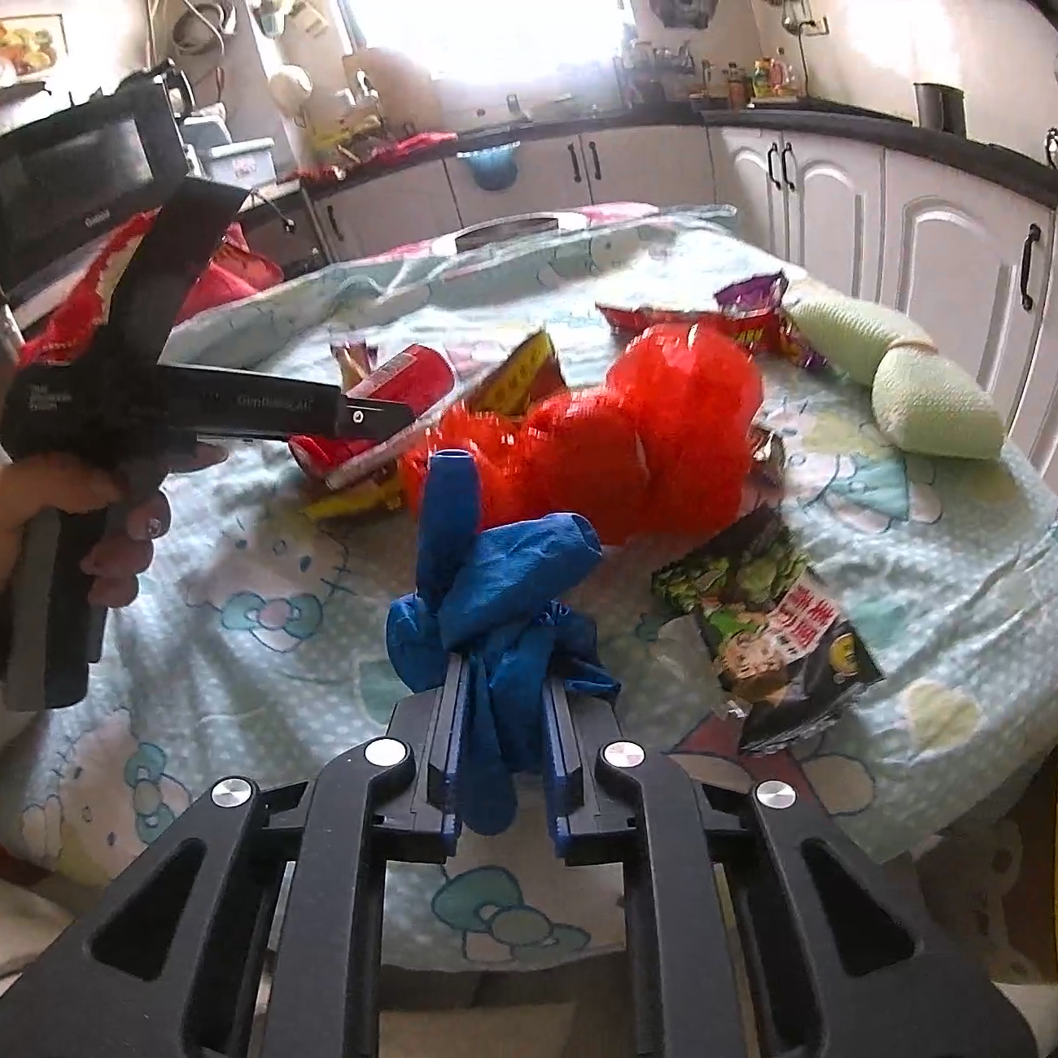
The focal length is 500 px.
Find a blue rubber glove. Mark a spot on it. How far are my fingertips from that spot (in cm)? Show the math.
Where the fingertips would meet: at (507, 672), depth ≈ 12.9 cm
Blue rubber glove: at (487, 592), depth ≈ 11.3 cm
Ahead = object depth - fingertip depth = 11.3 - 12.9 = -1.6 cm
Right of the fingertips ≈ -0.5 cm
Down from the fingertips ≈ -2.3 cm
Straight-line distance = √(ahead² + right² + down²) = √((-1.6)² + (-0.5)² + (-2.3)²) = 2.8 cm
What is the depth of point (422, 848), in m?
0.065
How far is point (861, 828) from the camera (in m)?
0.091
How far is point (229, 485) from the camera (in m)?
0.272
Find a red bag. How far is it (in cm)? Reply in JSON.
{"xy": [649, 449], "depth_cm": 15.7}
